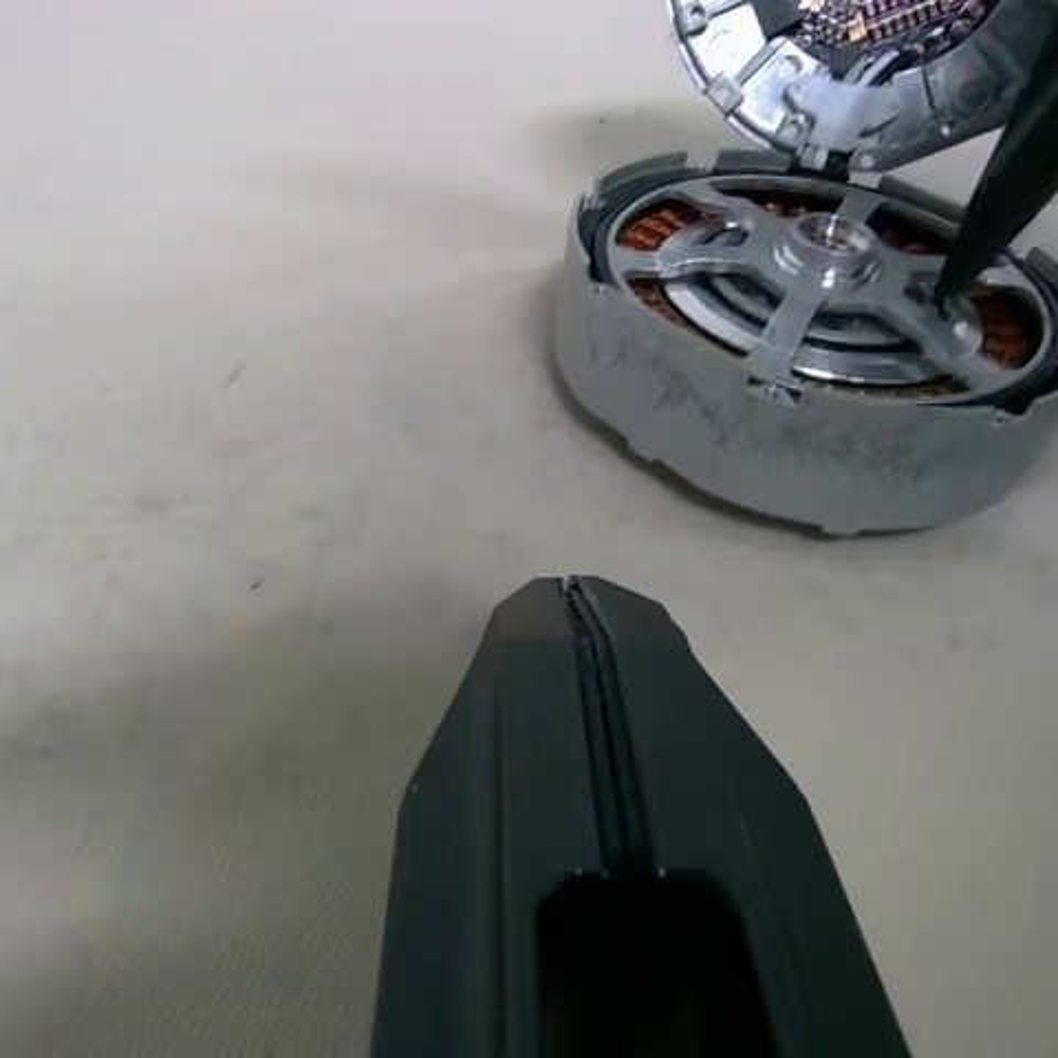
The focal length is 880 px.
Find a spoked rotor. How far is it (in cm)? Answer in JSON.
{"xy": [812, 274], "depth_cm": 15.1}
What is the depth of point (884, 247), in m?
0.159
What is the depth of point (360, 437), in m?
0.154
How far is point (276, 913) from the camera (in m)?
0.094
